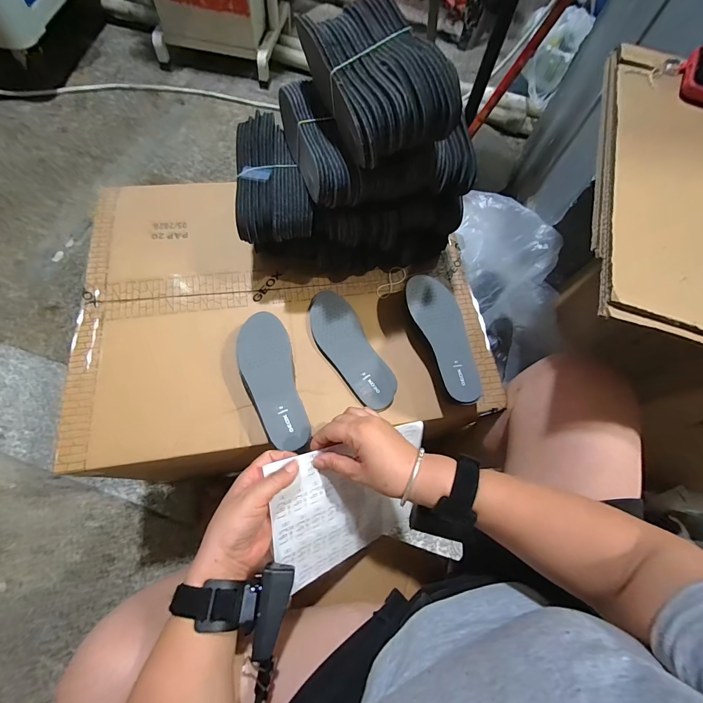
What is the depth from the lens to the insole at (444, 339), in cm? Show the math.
Opposite edges: (417, 275), (476, 402)
Actual span across the line of sight ≈ 19.7 cm
Span in pixels = √((476 - 417)² + (402 - 275)²) = 140 px
Focal length ≈ 340 px
Distance from the camera = focal length × actual span / span in pixels = 340 × 19.7 / 140 = 47.8 cm
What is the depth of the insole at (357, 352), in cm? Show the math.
Opposite edges: (315, 295), (385, 408)
Actual span across the line of sight ≈ 19.8 cm
Span in pixels = √((385 - 315)² + (408 - 295)²) = 133 px
Distance from the camera = focal length × actual span / span in pixels = 340 × 19.8 / 133 = 50.6 cm
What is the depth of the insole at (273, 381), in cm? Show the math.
Opposite edges: (253, 313), (287, 451)
Actual span across the line of sight ≈ 18.5 cm
Span in pixels = √((287 - 253)² + (451 - 313)²) = 142 px
Distance from the camera = focal length × actual span / span in pixels = 340 × 18.5 / 142 = 44.3 cm
